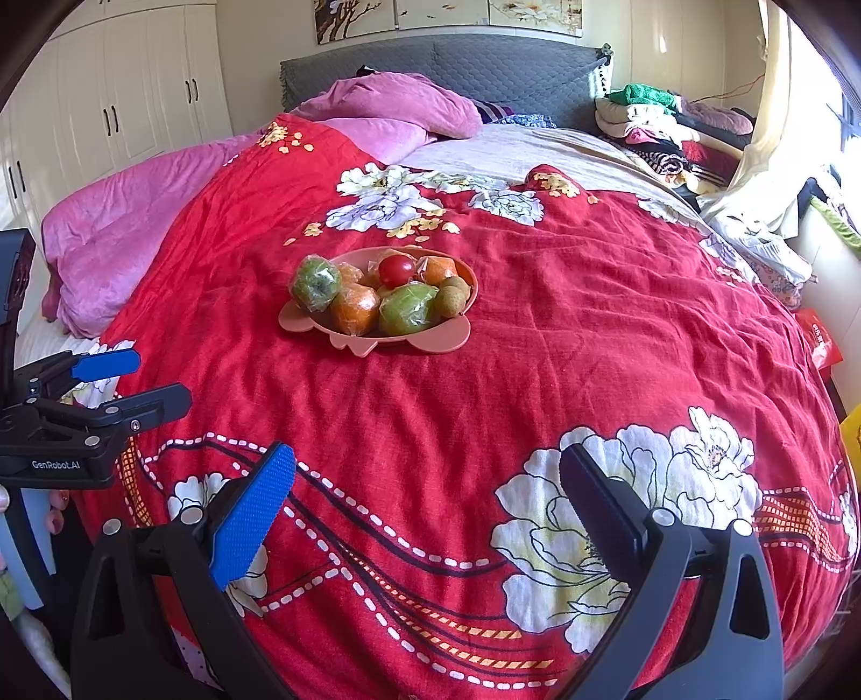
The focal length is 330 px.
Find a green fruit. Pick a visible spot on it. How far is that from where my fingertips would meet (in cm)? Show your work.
Where the fingertips would meet: at (429, 446), depth: about 12.9 cm
Green fruit: at (408, 312), depth: about 23.6 cm
Ahead = object depth - fingertip depth = 23.6 - 12.9 = 10.7 cm
Right of the fingertips: about -1.4 cm
Down from the fingertips: about -6.7 cm
Total distance = sqrt(ahead^2 + right^2 + down^2) = sqrt(10.7^2 + (-1.4)^2 + (-6.7)^2) = 12.7 cm
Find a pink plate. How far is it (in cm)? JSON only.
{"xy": [446, 336], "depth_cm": 23.1}
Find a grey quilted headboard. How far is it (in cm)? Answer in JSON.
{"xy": [545, 91], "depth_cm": 135.9}
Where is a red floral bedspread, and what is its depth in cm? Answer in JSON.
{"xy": [429, 562], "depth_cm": 14.1}
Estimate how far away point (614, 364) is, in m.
0.195
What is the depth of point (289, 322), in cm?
25.5
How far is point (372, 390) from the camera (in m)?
0.215
